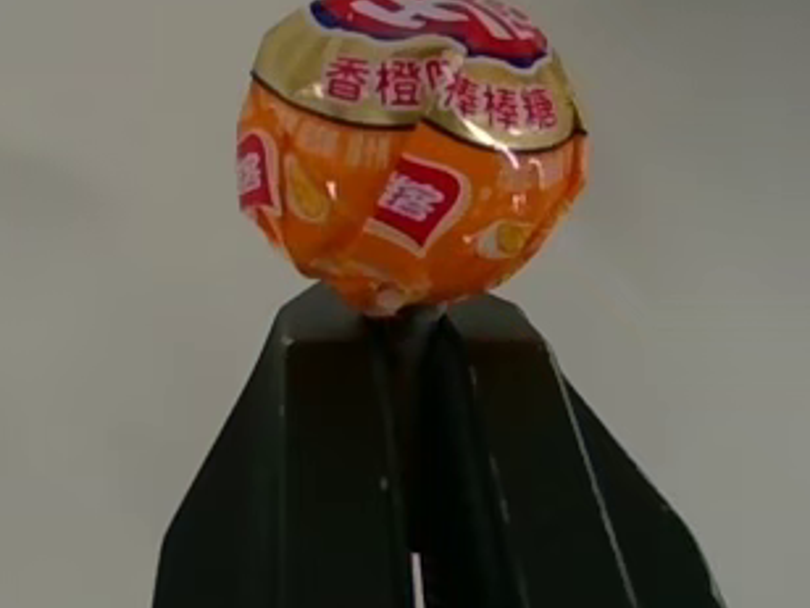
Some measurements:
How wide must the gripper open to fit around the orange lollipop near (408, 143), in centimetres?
2.7 centimetres or so.
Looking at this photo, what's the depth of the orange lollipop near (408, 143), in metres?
0.077 metres.
